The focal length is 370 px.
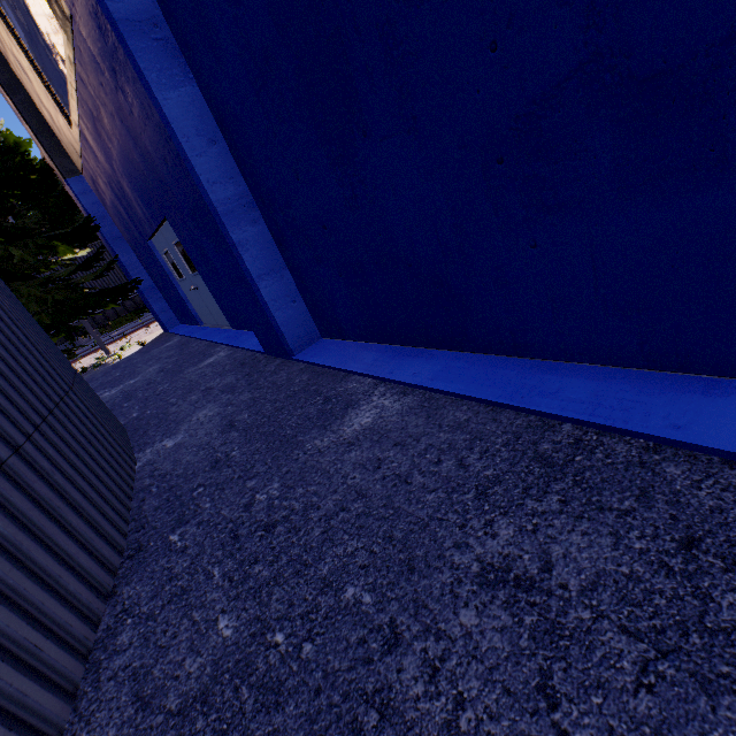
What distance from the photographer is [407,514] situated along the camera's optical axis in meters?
1.90

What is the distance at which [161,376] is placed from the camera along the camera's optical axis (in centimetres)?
703

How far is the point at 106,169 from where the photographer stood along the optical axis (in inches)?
334

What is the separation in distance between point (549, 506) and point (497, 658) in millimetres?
652

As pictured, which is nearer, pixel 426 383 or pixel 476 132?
pixel 476 132

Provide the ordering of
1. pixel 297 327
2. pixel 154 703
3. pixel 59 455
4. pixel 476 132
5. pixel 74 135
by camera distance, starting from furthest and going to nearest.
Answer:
1. pixel 74 135
2. pixel 297 327
3. pixel 59 455
4. pixel 476 132
5. pixel 154 703

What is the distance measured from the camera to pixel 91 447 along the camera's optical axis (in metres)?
3.08

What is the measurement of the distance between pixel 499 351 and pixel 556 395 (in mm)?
670

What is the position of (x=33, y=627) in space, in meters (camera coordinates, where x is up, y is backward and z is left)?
(-1.21, -1.72, 1.56)

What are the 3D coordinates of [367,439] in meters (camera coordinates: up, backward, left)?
(-0.51, -2.61, 0.00)

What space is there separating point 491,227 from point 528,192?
0.30 metres

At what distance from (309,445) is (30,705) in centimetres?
181

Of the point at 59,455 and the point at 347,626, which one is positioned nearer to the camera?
the point at 347,626

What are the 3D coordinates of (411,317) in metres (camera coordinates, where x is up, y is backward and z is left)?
(0.45, -3.32, -0.39)

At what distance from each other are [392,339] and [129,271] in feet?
38.4

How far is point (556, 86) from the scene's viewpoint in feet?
5.43

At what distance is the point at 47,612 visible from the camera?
5.98 ft

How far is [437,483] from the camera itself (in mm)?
2002

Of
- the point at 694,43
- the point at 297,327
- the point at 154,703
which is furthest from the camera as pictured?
the point at 297,327

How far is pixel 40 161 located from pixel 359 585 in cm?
2865

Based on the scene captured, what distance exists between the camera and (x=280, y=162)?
347 cm

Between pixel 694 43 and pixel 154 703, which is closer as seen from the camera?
pixel 694 43

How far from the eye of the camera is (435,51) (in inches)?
76.4
